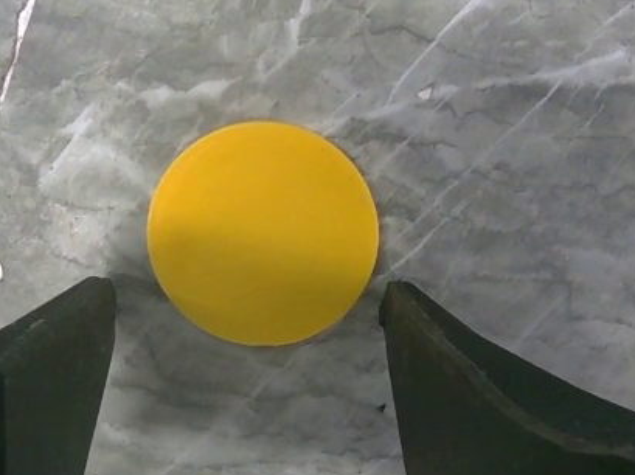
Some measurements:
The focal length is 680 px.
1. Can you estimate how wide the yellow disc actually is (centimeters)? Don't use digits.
Five centimetres
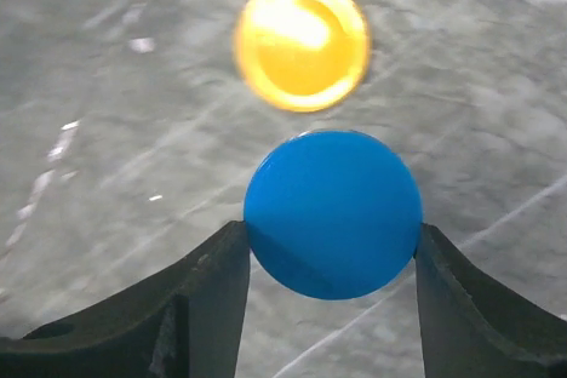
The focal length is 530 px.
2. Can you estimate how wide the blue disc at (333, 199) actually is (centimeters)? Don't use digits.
Five centimetres
